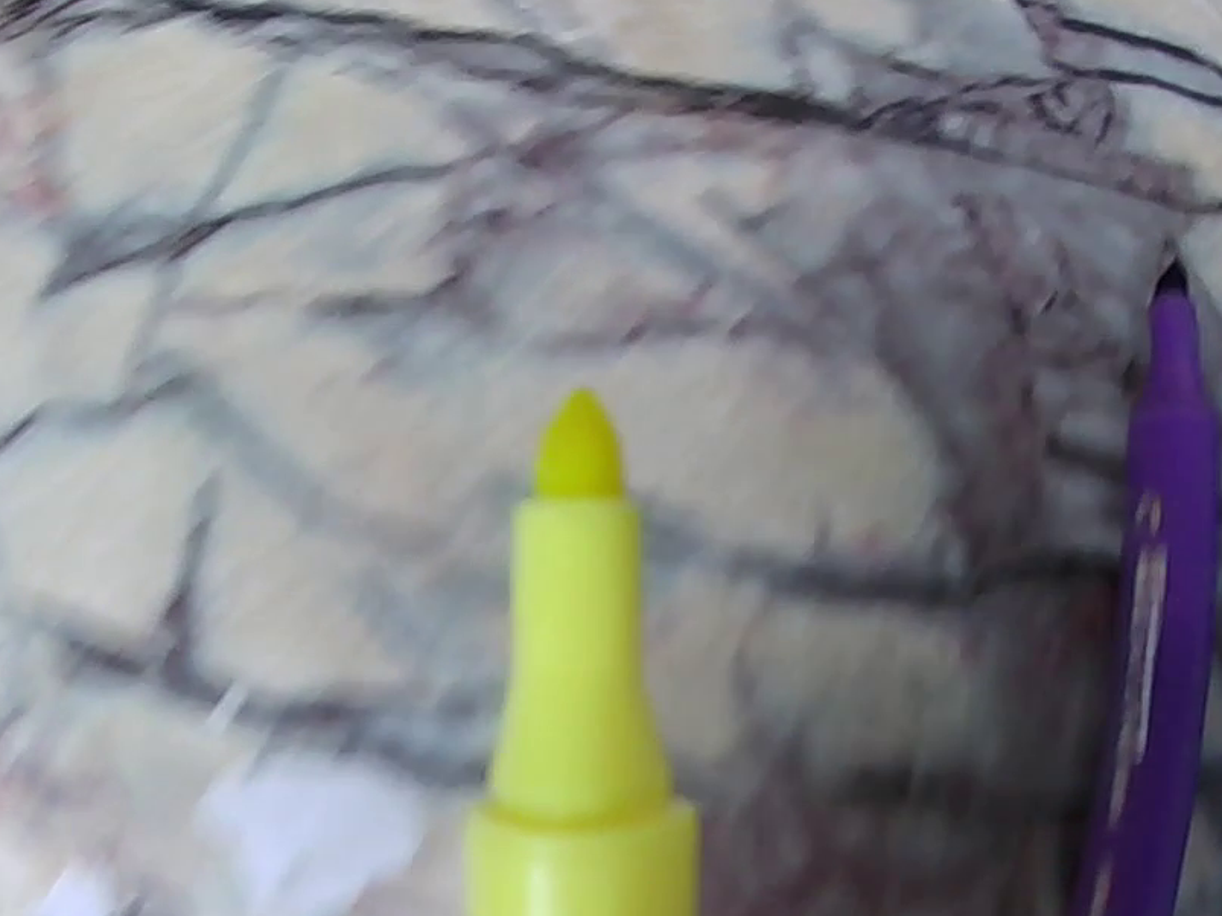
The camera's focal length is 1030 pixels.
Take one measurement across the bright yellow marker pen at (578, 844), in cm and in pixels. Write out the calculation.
Real size ~ 1.4 cm
Endpoints: (466, 844), (697, 844)
Apparent size = 697 - 466 = 231 px
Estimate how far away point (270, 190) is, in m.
0.18
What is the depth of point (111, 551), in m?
0.17
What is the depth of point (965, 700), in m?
0.14
